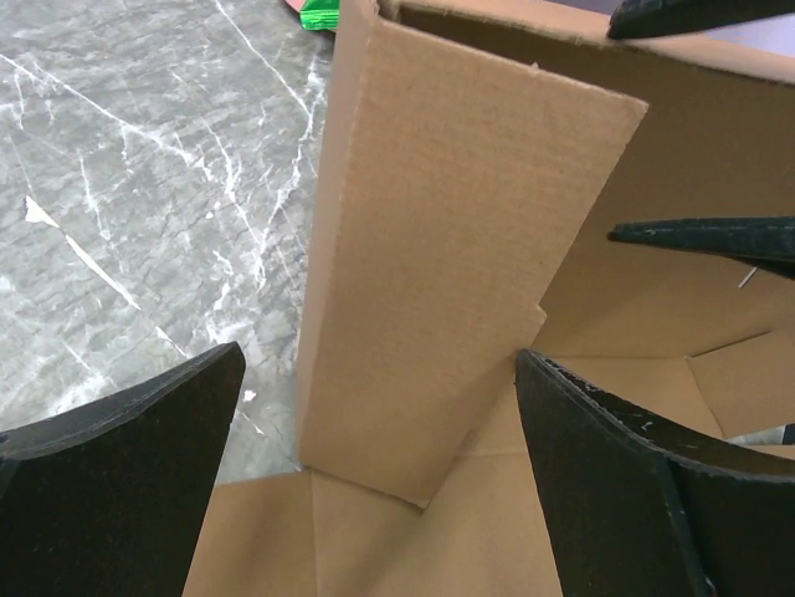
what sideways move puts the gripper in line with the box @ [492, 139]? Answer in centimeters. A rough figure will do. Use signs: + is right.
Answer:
3
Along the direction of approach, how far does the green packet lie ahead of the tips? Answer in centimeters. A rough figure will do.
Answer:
33
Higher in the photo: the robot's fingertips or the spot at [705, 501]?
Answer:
the robot's fingertips
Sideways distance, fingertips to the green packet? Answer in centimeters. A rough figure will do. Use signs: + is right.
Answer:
-5
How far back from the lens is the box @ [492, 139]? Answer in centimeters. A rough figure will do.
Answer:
11
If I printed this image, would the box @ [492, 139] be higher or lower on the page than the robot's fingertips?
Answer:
higher
